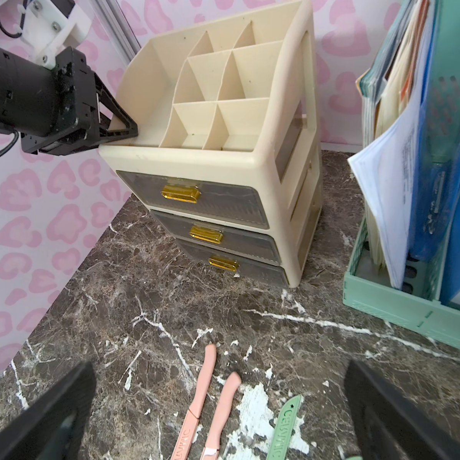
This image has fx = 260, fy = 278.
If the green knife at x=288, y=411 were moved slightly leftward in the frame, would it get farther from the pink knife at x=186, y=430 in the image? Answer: no
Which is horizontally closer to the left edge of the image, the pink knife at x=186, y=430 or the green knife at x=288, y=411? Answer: the pink knife
